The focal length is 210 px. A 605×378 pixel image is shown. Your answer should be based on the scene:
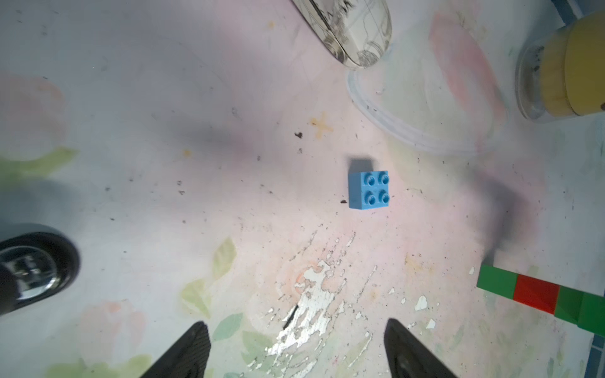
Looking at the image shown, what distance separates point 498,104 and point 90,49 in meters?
0.436

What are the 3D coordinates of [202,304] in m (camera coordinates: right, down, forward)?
(-0.073, 0.074, 0.165)

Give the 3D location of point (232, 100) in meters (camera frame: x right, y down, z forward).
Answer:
(-0.050, -0.073, 0.164)

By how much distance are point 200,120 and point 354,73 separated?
0.479 ft

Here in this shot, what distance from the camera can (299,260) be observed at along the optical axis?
19.3 centimetres

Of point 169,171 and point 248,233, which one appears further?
point 248,233

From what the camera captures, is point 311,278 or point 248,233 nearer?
point 248,233

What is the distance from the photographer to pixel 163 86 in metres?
0.147

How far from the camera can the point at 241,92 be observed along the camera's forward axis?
0.166 metres

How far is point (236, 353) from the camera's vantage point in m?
0.177

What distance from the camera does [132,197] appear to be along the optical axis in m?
0.144

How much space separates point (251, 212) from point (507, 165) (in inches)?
14.67

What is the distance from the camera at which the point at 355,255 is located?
0.216 meters

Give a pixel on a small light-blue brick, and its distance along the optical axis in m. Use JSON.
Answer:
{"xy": [368, 189], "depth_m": 0.195}

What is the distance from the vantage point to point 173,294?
157 mm

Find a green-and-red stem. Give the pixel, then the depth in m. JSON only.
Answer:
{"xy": [537, 293], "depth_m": 0.243}

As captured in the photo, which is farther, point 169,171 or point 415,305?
point 415,305

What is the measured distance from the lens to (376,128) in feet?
0.709

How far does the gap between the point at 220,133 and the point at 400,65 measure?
0.198 meters
